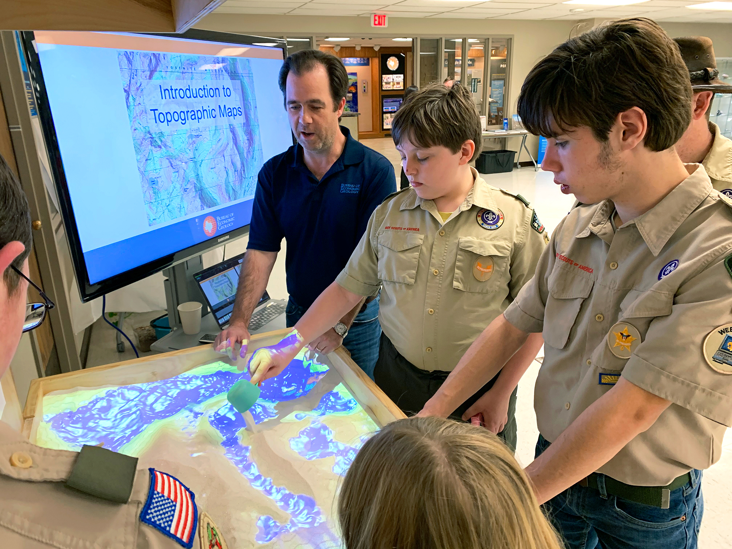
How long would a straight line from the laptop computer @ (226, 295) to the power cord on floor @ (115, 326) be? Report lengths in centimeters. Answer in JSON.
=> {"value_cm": 55.6}
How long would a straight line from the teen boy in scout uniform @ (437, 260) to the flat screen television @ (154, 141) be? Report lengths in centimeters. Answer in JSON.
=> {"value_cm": 94.0}
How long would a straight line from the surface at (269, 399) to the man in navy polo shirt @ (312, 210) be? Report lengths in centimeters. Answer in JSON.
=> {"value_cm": 65.1}
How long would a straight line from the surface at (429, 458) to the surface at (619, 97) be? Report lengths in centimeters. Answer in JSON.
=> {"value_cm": 70.6}
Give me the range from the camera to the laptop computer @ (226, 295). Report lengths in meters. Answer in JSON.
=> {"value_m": 2.192}
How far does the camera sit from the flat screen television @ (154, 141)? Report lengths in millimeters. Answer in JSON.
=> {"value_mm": 2006}
